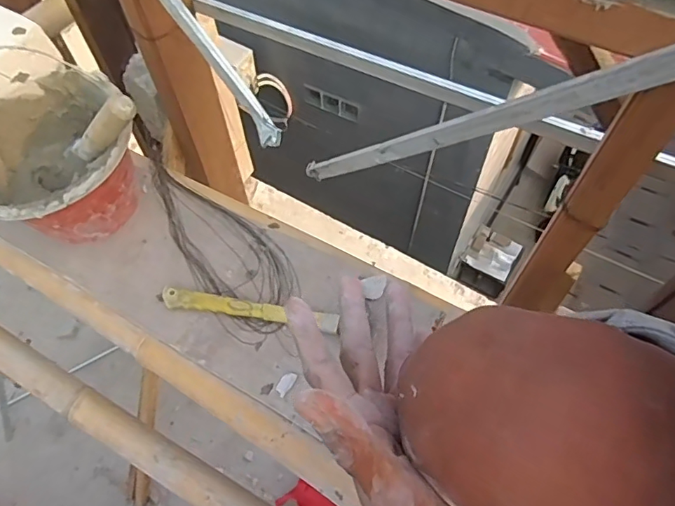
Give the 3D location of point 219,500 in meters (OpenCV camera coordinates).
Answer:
(-0.168, 0.351, 0.689)

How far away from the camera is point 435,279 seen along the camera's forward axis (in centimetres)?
257.9

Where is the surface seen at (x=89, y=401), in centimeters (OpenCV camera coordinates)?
(-39.8, 23.9, 76.7)

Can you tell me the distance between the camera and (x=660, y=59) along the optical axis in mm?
458

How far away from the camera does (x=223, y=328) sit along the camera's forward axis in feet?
2.129

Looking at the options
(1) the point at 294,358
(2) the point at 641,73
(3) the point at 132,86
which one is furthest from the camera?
(3) the point at 132,86

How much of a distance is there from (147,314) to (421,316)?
0.371m

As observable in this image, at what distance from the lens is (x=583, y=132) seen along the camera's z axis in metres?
0.724

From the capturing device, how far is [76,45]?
137.2cm

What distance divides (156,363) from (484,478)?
547 millimetres

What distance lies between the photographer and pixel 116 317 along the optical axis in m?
0.665

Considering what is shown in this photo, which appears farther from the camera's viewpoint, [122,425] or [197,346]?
[122,425]

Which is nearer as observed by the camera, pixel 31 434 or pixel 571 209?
pixel 571 209

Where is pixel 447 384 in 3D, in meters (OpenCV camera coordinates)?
(0.046, 0.056, 0.213)

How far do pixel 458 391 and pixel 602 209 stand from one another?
0.518 metres

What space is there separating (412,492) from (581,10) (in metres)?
0.459

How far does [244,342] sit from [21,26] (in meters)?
0.663

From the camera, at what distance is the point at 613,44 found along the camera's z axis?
0.484 m

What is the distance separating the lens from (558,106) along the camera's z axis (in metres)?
0.548

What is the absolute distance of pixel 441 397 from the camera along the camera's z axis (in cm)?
21.3

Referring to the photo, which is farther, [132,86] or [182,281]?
[132,86]

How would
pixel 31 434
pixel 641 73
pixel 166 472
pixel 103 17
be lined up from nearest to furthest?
pixel 641 73 → pixel 166 472 → pixel 103 17 → pixel 31 434

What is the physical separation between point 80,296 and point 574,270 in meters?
0.807
